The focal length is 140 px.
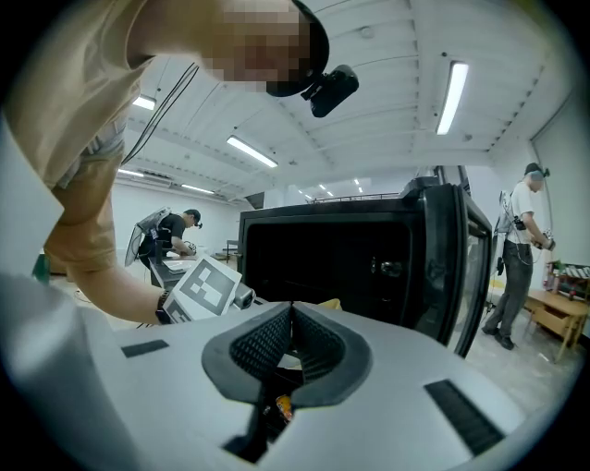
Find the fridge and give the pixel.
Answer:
(341, 267)

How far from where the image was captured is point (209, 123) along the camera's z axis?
83.78 inches

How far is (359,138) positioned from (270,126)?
80.88 inches

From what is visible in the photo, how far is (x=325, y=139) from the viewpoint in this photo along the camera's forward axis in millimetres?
3032

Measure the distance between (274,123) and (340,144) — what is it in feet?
5.503

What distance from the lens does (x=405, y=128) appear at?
2117 mm

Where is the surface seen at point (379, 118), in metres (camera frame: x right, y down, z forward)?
(1.699, -2.340, 2.031)

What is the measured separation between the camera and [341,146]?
308.3 cm

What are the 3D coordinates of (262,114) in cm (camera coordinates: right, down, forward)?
(-63.1, -231.0, 213.0)

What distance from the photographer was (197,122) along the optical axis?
6.577 ft

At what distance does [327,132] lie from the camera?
2.714 metres

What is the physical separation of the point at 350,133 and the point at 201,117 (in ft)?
10.628

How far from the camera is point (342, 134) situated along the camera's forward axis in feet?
9.025

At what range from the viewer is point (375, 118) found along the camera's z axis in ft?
6.745

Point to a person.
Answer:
(522,258)

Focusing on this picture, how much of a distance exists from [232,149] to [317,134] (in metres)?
2.253
